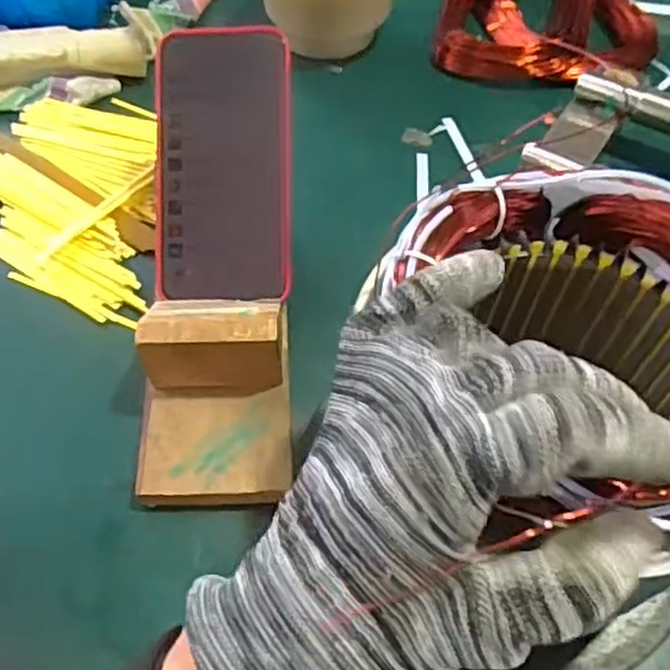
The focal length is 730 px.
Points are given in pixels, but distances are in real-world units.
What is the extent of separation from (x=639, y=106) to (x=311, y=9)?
24.5 cm

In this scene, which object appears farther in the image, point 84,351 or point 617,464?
point 84,351

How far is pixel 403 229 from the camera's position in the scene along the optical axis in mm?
269

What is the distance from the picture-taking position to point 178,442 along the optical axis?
1.286 ft

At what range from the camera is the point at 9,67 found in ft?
1.811

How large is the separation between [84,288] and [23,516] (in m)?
0.152

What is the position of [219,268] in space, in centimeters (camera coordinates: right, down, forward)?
(-7.0, -3.9, 42.8)

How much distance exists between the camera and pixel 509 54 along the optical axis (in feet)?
1.979

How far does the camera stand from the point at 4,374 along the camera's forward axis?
42.7cm

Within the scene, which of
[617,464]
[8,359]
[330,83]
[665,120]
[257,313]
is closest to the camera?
[617,464]

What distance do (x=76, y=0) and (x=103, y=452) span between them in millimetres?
408

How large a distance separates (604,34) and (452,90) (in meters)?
0.136

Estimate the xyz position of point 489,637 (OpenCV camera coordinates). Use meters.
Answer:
(0.040, 0.080, 0.197)

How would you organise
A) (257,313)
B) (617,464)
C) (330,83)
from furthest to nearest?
(330,83) → (257,313) → (617,464)

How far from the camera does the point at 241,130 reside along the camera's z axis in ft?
1.401

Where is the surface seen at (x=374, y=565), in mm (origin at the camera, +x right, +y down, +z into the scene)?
(10, 61, 194)

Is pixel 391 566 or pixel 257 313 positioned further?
pixel 257 313

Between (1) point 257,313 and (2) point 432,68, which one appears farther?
(2) point 432,68

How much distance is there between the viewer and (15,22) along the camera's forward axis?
2.004 ft

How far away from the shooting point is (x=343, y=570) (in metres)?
0.196

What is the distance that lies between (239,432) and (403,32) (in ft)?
1.300

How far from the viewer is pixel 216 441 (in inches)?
15.64

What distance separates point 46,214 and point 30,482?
0.632ft
